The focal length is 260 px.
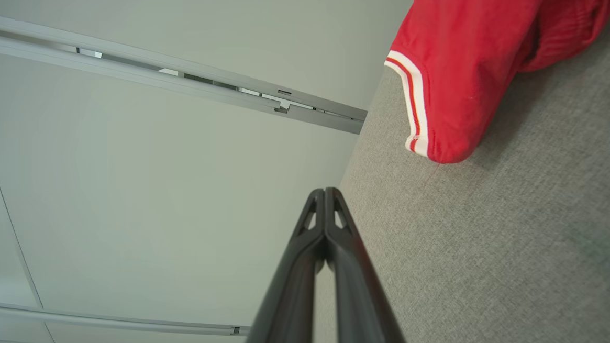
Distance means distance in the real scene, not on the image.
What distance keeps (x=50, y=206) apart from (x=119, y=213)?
0.452ft

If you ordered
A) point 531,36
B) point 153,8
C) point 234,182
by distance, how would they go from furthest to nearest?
point 234,182 → point 153,8 → point 531,36

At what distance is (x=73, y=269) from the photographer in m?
0.63

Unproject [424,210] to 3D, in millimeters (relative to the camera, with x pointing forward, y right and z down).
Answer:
(209, 99, 32)

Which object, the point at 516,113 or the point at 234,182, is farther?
the point at 234,182

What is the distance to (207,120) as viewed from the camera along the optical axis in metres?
0.50

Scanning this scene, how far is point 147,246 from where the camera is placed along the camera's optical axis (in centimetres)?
62.6

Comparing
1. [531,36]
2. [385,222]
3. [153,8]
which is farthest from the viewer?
[153,8]

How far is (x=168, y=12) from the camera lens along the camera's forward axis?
412 millimetres

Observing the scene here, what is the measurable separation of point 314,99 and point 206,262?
493mm

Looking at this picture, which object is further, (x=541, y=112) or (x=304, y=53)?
(x=304, y=53)

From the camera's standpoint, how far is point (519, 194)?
0.460ft

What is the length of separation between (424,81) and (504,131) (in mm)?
60

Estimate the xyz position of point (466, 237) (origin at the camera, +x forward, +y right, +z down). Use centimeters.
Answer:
(16.8, 10.9, 4.5)

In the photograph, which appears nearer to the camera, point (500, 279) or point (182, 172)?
point (500, 279)

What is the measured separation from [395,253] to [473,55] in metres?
0.18

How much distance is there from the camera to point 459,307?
16.2 cm

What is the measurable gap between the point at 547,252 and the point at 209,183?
1.815 feet

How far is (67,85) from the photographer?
450 millimetres

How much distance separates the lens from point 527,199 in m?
0.14

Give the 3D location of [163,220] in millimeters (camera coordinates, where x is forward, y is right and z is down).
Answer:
(595, -320, 110)

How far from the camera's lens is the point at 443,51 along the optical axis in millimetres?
147
